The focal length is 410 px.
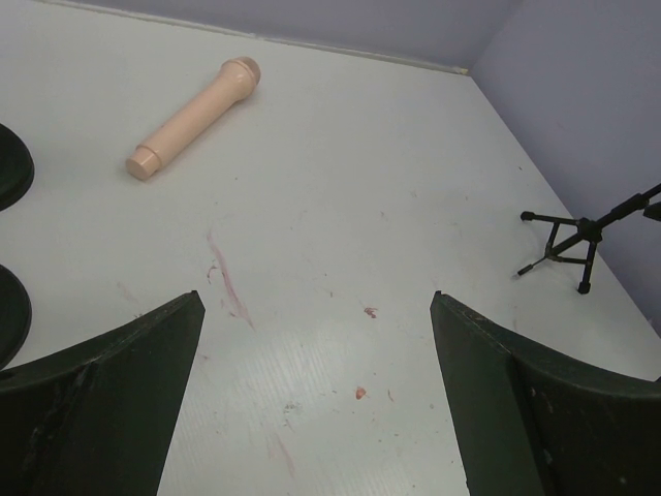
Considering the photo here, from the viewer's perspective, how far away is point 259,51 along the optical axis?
2.030ft

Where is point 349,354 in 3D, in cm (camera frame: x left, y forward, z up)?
(-1.7, 41.5, -10.4)

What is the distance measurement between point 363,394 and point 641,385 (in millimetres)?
352

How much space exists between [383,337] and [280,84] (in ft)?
1.306

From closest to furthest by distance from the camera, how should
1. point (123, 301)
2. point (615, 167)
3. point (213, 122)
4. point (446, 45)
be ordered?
point (123, 301) → point (213, 122) → point (615, 167) → point (446, 45)

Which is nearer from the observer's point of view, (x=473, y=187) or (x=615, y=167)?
(x=473, y=187)

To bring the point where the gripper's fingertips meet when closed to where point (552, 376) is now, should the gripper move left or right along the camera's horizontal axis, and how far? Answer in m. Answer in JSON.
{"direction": "right", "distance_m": 0.046}

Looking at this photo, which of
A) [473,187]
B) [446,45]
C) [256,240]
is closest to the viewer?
[256,240]

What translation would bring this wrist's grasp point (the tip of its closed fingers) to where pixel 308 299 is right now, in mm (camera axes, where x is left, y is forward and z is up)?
(20, 278, -30)

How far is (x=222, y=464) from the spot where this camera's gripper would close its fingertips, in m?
0.235

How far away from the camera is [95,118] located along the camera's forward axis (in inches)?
16.77

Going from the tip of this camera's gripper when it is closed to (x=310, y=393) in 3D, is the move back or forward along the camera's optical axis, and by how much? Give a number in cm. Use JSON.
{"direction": "forward", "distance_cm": 22.6}

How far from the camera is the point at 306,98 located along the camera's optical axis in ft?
1.992

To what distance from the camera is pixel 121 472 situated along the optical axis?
9.3 centimetres

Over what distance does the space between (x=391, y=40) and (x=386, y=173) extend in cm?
35.4

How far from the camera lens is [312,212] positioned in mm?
493

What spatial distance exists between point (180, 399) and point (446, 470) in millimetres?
353

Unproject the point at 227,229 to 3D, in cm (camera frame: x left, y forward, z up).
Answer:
(11.1, 42.8, 2.4)

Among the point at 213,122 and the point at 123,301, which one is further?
the point at 213,122

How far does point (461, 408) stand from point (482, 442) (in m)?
0.017

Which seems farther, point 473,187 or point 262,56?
point 473,187

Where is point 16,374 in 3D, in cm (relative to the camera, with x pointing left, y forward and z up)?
(6.1, 7.7, -2.3)

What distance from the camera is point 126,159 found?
417mm

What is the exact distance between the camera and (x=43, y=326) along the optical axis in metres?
0.309

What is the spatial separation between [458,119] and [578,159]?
0.851 ft

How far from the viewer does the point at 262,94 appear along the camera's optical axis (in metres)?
0.568

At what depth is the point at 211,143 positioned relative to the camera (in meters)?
0.479
